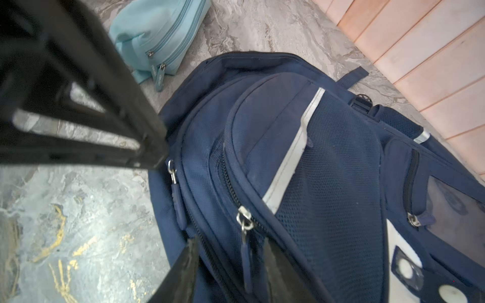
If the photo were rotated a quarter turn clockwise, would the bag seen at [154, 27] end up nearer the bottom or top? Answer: Top
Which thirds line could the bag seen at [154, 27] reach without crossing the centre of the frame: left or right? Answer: Left
